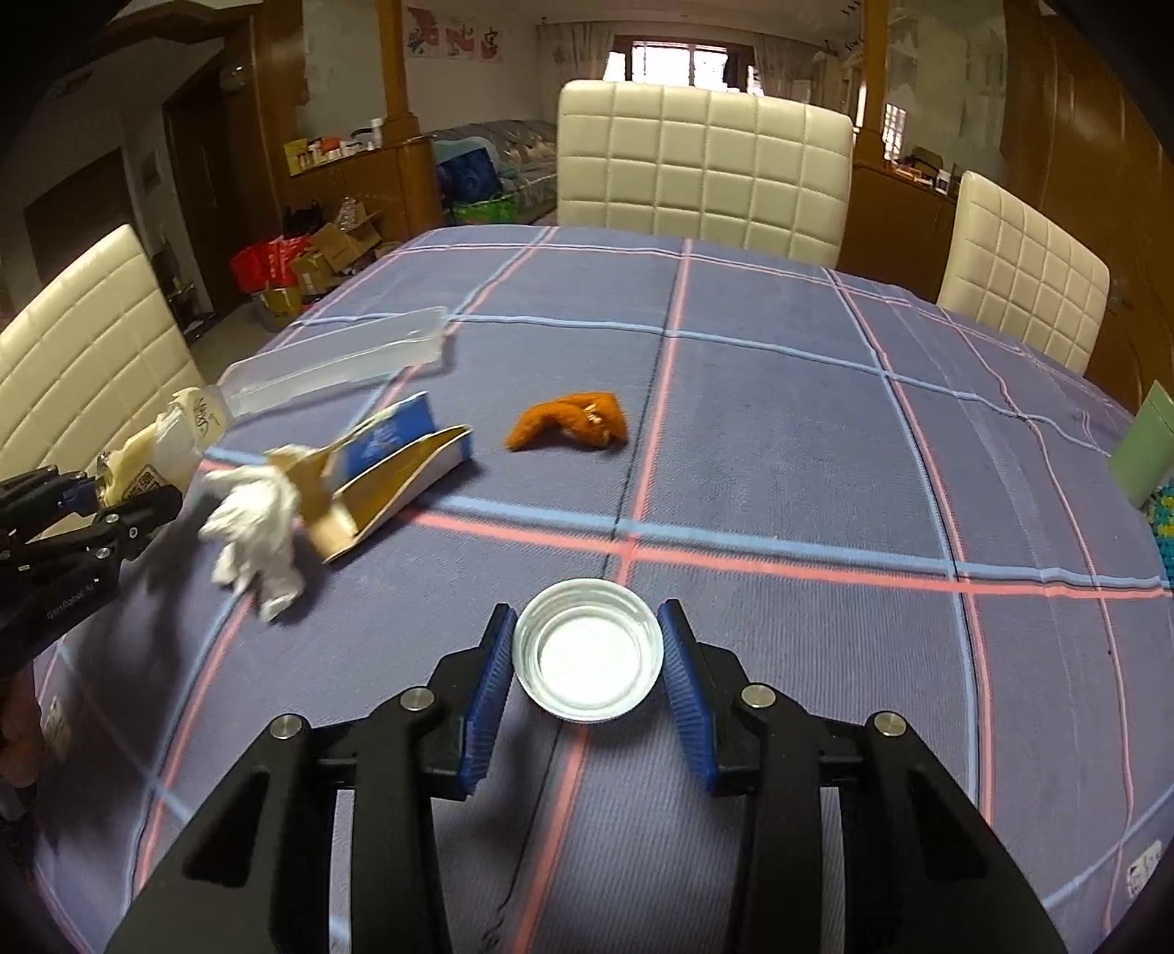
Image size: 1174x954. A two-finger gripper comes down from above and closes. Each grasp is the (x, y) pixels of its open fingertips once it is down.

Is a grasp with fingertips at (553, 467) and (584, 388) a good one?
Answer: Yes

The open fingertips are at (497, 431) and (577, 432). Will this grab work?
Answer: No

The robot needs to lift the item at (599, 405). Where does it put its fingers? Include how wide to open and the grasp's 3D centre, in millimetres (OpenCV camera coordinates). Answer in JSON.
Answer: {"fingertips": [[575, 390], [587, 471]], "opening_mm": 58, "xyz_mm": [-3, -34, 206]}

